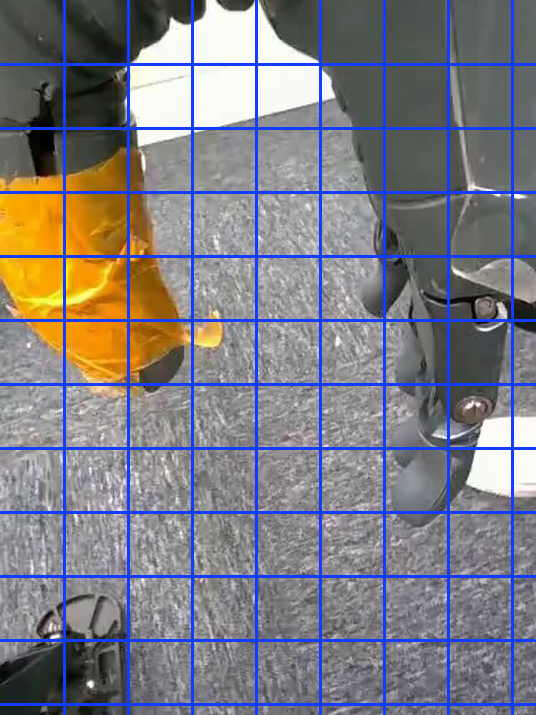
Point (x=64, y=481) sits 72.2 cm from the camera.
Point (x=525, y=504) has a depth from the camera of 62.8 cm.
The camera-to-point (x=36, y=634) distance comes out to 59.0 cm.
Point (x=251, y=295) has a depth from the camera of 92.5 cm.
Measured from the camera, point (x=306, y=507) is 65.5 cm away.
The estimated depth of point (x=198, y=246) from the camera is 102.7 cm.
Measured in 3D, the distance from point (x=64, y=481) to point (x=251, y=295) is 42.8 cm.
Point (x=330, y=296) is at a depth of 90.0 cm.
